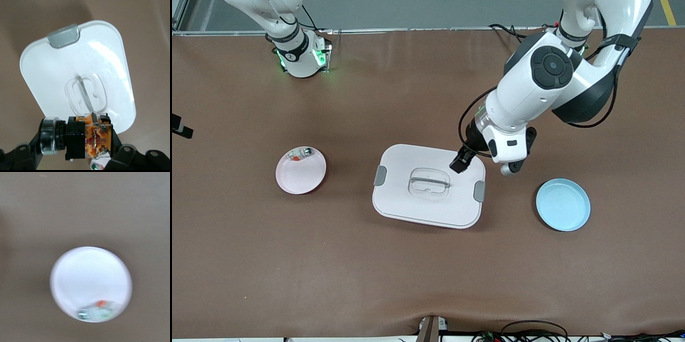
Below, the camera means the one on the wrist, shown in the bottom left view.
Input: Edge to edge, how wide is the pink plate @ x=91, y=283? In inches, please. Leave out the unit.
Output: 7.7
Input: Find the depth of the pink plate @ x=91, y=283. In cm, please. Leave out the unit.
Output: 60.3
